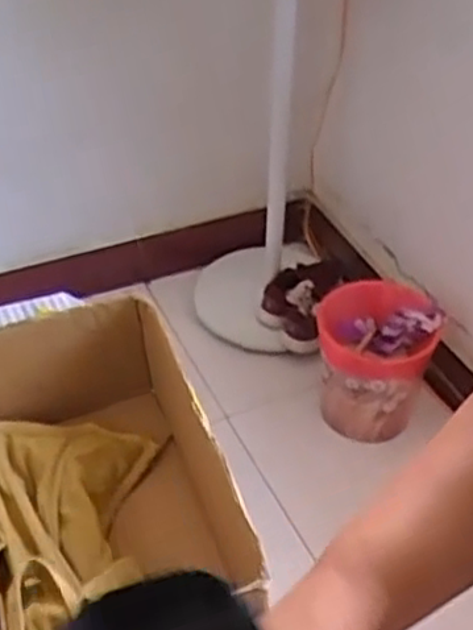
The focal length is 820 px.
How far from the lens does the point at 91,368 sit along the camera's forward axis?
1.01m

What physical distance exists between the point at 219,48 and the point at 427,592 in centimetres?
134.0

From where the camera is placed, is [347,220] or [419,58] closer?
[419,58]

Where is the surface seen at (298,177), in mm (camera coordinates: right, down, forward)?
(144, -320, 1910)

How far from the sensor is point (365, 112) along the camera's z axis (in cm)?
164.0

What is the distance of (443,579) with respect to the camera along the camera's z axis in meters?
0.39

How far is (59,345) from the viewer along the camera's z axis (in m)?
0.97

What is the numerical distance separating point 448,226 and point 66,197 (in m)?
0.80

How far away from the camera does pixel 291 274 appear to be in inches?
69.75

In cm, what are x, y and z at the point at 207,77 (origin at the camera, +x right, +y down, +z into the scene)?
(-5.7, -47.0, 163.0)

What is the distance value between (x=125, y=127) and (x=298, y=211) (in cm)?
61.1

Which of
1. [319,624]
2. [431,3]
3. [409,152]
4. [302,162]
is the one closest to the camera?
[319,624]

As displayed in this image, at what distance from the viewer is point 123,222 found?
1.88 meters

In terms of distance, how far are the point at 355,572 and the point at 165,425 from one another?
2.288 ft

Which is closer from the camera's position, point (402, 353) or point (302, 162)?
point (402, 353)

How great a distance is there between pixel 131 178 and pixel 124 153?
79 mm

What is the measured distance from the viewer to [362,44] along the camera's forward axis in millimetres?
1575

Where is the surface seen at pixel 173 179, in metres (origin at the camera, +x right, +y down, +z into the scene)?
(-0.140, -0.299, 1.829)

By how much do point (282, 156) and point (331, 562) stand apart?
1550mm

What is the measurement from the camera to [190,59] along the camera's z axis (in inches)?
62.72

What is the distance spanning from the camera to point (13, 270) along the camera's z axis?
1.86 meters

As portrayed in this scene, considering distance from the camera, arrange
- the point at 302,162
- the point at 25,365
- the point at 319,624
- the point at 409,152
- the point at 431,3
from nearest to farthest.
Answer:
the point at 319,624 → the point at 25,365 → the point at 431,3 → the point at 409,152 → the point at 302,162
